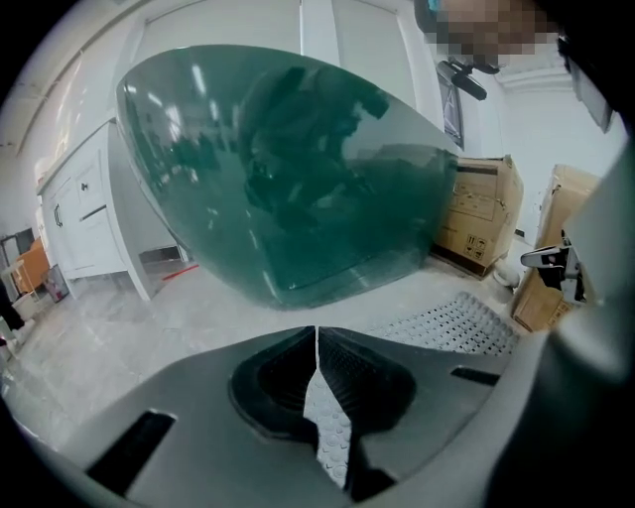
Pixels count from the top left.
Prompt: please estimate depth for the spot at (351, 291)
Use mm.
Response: It's about 460 millimeters away.

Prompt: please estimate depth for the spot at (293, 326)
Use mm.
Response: It's about 374 millimeters away.

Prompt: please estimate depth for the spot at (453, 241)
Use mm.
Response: It's about 607 millimeters away.

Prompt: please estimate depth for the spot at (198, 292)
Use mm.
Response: It's about 508 millimeters away.

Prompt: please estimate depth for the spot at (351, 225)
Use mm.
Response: It's about 323 millimeters away.

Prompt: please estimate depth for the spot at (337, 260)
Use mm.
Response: It's about 364 millimeters away.

